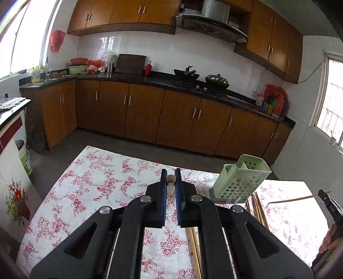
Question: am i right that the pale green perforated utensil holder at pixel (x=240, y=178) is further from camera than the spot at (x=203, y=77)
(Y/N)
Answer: N

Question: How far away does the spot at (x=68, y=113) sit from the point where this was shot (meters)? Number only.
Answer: 1.23

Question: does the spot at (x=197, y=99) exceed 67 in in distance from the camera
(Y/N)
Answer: N

